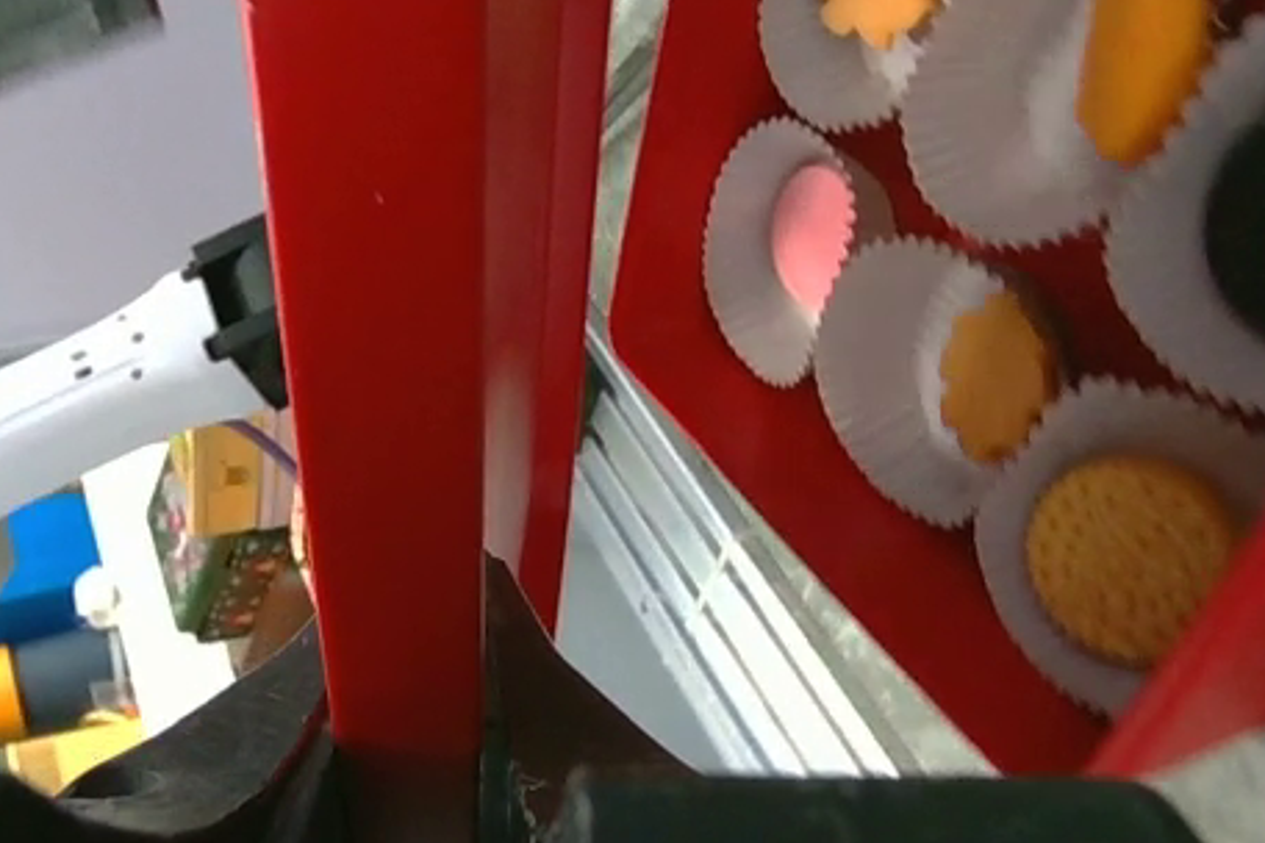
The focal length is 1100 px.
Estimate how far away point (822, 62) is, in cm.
30.8
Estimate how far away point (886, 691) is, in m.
0.363
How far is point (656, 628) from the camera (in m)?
0.493
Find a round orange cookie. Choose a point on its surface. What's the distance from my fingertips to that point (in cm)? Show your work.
Where the fingertips would meet: pixel (434, 577), depth ≈ 14.9 cm
Round orange cookie: pixel (1127, 533), depth ≈ 24.9 cm
Ahead = object depth - fingertip depth = 24.9 - 14.9 = 10.0 cm
Right of the fingertips ≈ 15.6 cm
Down from the fingertips ≈ 0.3 cm
Straight-line distance = √(ahead² + right² + down²) = √(10.0² + 15.6² + 0.3²) = 18.5 cm
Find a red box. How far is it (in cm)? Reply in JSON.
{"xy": [905, 575], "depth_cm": 28.9}
